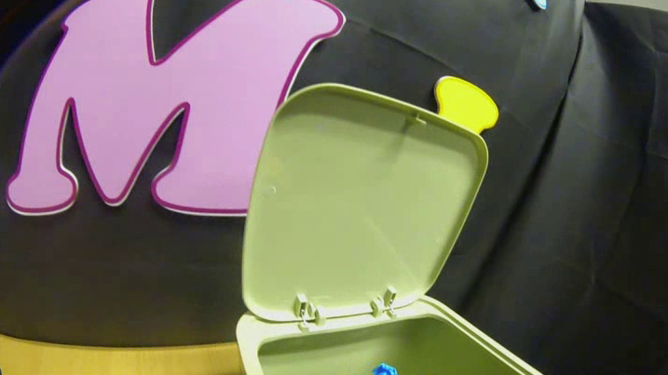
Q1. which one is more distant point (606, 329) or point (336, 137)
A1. point (606, 329)

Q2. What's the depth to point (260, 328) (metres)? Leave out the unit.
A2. 0.209

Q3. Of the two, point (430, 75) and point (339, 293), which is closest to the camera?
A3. point (339, 293)

